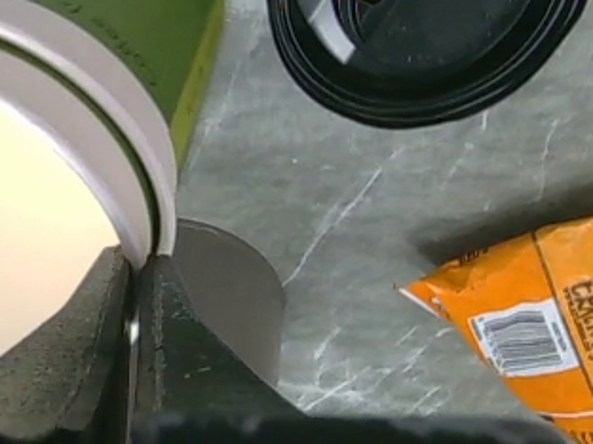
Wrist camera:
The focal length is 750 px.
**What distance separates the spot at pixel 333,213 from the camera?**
About 0.327 m.

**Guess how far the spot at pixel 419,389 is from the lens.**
About 0.405 m.

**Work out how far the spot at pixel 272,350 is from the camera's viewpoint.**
About 0.339 m.

